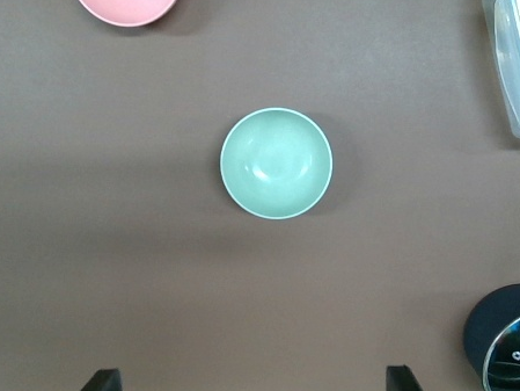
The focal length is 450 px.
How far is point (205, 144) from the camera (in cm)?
58.7
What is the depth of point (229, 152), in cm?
56.9
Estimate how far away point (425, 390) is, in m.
0.665
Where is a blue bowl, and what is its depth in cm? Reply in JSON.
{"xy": [276, 152], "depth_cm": 58.3}
